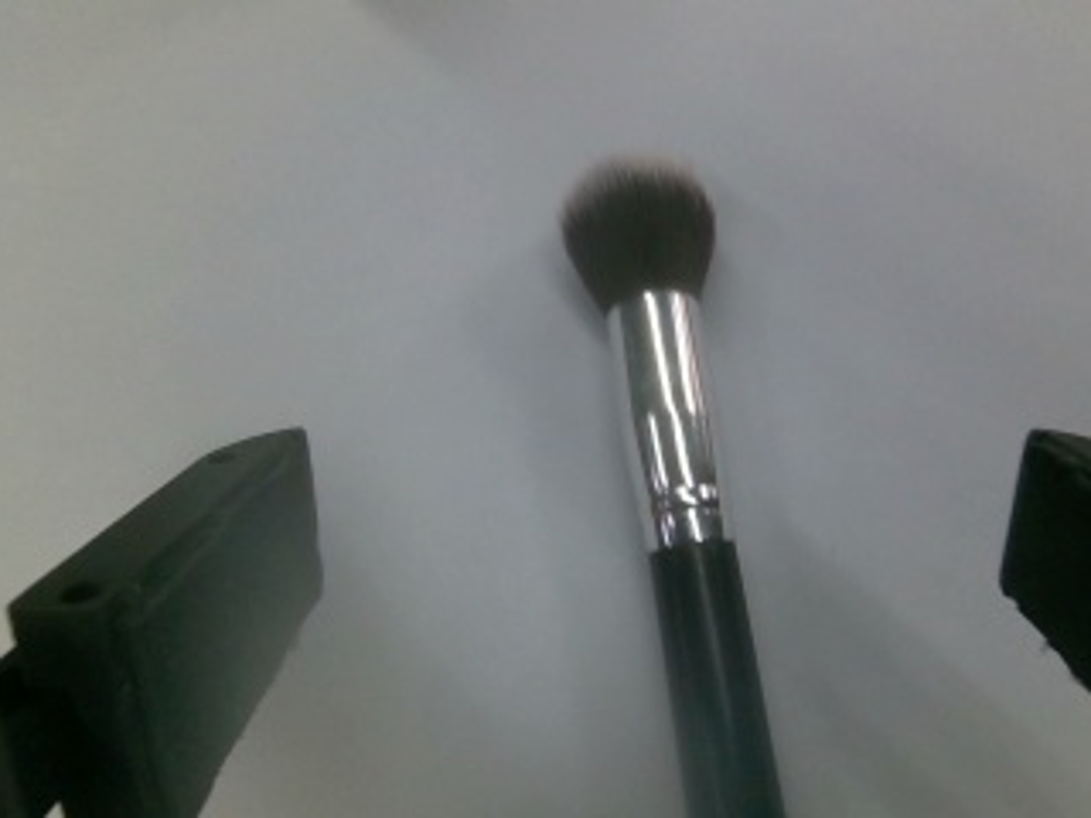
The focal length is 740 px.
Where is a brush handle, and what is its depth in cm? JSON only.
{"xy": [721, 724], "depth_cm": 12.4}
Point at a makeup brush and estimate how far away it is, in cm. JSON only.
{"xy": [639, 213], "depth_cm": 14.8}
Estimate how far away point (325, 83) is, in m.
0.20
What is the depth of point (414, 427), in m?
0.17
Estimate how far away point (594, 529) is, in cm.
15.2
